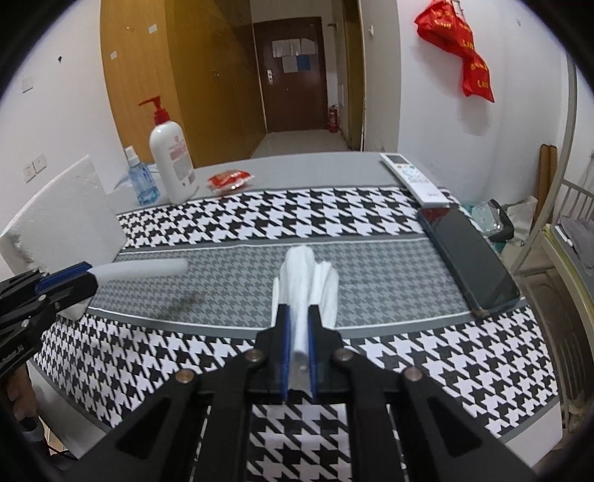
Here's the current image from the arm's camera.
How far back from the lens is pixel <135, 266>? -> 6 inches.
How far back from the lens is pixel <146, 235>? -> 12 inches.
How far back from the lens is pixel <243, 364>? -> 3 inches.
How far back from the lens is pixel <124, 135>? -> 44 inches.
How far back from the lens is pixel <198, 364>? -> 6 inches.
